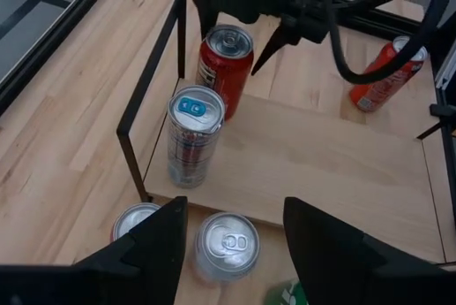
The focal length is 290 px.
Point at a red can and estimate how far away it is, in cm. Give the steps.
Pixel: (226, 47)
Endpoints: (199, 62), (246, 78)
Size in the image = sqrt((246 - 199)^2 + (78 - 62)^2) = 50 px
Actual size ≈ 6.0 cm
Distance = focal length * actual size / size in the image = 290 * 6.0 / 50 = 34.8 cm
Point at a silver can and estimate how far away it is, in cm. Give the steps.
Pixel: (197, 107)
Endpoints: (168, 137), (218, 137)
Size in the image = 218 - 168 = 50 px
Actual size ≈ 4.9 cm
Distance = focal length * actual size / size in the image = 290 * 4.9 / 50 = 28.4 cm
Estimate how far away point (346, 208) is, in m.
0.387
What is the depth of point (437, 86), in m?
0.600
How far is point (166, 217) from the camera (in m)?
0.085
